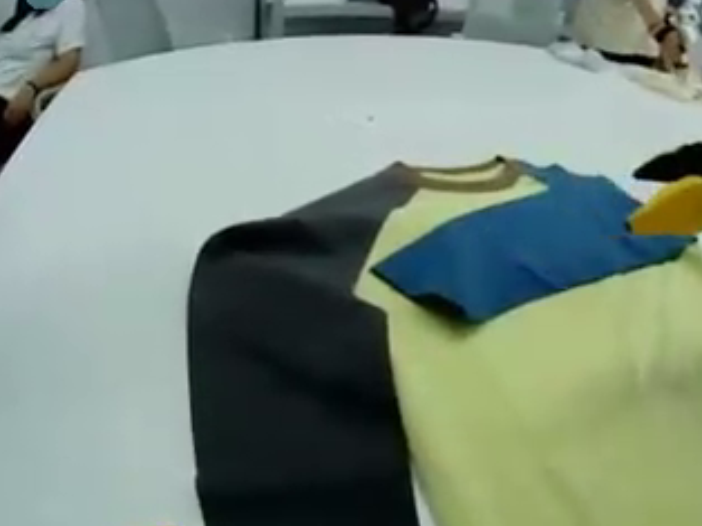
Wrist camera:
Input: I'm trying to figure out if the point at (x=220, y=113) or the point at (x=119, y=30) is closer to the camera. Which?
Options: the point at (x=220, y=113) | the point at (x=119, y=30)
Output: the point at (x=220, y=113)
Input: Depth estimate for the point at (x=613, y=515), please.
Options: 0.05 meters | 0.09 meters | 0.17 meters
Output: 0.17 meters
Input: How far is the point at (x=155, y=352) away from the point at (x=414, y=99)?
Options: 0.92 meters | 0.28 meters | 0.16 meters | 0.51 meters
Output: 0.51 meters
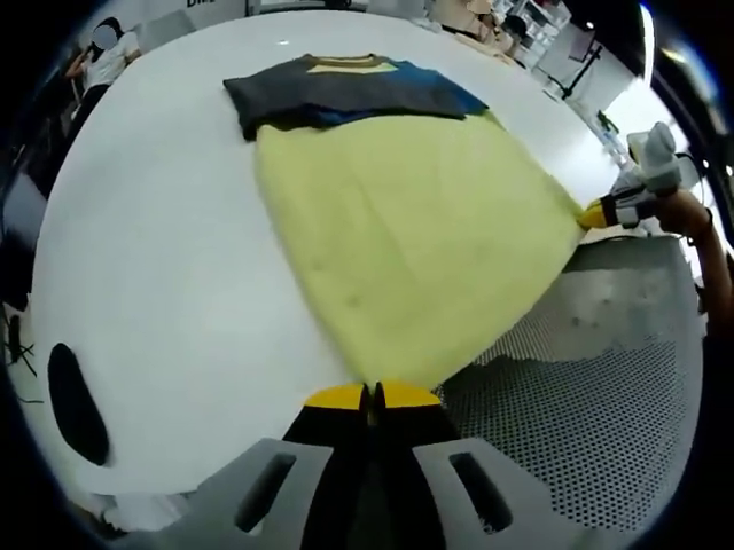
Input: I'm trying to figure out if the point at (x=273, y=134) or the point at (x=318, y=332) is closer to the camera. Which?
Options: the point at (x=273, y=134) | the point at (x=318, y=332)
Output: the point at (x=318, y=332)
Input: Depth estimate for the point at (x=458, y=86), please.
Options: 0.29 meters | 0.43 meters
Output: 0.29 meters
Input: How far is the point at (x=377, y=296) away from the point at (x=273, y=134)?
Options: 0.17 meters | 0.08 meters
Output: 0.17 meters
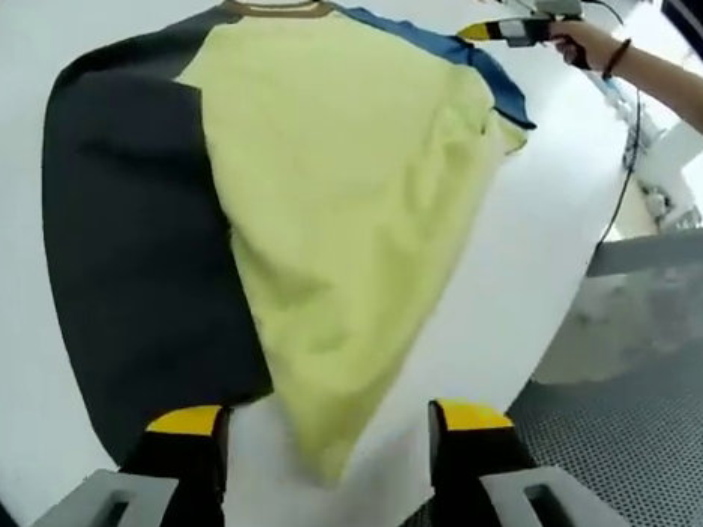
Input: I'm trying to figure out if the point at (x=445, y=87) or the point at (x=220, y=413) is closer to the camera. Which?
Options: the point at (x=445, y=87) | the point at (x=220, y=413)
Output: the point at (x=220, y=413)
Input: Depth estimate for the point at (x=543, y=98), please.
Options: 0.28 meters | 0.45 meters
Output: 0.45 meters
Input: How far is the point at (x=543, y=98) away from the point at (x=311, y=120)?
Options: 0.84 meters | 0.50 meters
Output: 0.50 meters
